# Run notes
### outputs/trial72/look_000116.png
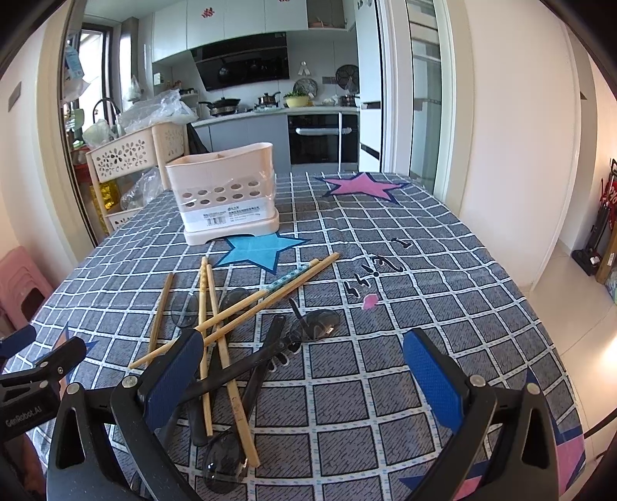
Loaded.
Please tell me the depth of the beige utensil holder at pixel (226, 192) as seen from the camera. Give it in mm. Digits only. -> 311
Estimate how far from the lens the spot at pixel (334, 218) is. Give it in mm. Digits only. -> 392
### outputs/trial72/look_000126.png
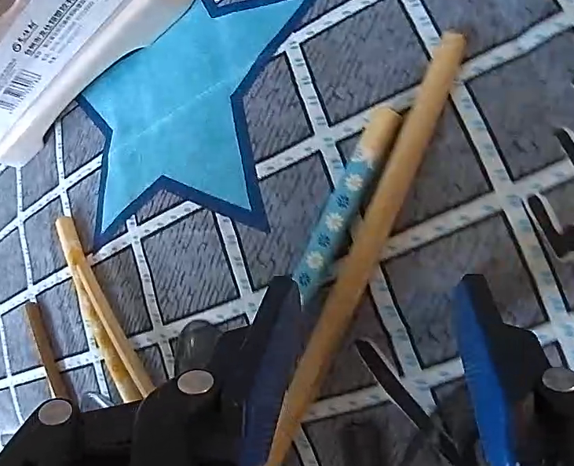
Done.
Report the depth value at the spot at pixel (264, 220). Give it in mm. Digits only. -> 156
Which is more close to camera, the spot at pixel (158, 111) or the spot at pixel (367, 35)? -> spot at pixel (367, 35)
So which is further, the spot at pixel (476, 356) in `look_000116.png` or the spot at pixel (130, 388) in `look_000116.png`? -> spot at pixel (476, 356) in `look_000116.png`
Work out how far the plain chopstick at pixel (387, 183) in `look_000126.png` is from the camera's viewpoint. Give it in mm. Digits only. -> 130
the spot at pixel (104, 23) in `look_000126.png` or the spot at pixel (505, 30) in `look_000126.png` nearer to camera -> spot at pixel (505, 30) in `look_000126.png`
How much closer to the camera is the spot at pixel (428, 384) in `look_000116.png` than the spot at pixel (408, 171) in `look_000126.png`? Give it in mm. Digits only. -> 54
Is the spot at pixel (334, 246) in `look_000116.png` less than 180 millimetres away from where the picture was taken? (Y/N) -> N.
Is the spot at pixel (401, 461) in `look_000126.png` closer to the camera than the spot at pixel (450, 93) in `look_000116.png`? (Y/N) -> Y.
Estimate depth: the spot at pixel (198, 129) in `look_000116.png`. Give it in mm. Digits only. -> 1695
